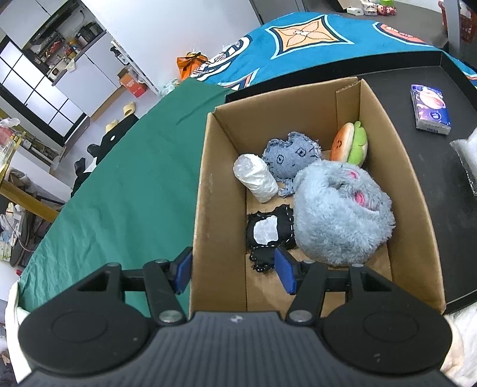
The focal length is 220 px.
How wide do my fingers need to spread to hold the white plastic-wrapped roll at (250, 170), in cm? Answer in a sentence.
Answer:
The white plastic-wrapped roll at (250, 170) measures 2.7 cm across.
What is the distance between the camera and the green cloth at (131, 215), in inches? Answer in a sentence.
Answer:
The estimated depth of the green cloth at (131, 215) from the camera is 13.6 in.
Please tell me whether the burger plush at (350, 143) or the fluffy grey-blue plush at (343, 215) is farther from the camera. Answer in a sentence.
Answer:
Checking the burger plush at (350, 143) against the fluffy grey-blue plush at (343, 215), the farther from the camera turns out to be the burger plush.
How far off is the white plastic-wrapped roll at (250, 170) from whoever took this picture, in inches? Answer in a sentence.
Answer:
Relative to the camera, the white plastic-wrapped roll at (250, 170) sits at a depth of 7.7 in.
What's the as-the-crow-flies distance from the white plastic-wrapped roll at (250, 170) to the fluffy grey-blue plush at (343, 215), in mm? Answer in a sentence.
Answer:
Measured point to point, the white plastic-wrapped roll at (250, 170) and the fluffy grey-blue plush at (343, 215) are 94 mm apart.
